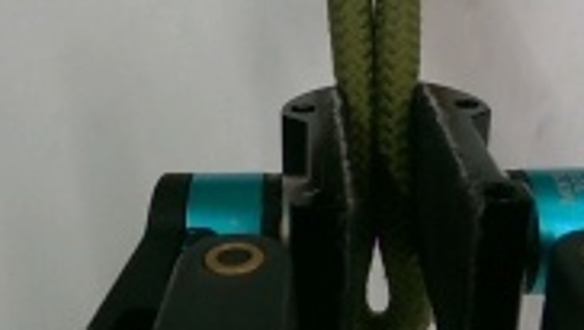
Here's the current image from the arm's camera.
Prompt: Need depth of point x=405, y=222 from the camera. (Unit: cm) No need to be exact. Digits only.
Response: 10

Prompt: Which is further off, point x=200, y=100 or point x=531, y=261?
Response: point x=200, y=100

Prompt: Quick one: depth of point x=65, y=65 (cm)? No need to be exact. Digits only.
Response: 21

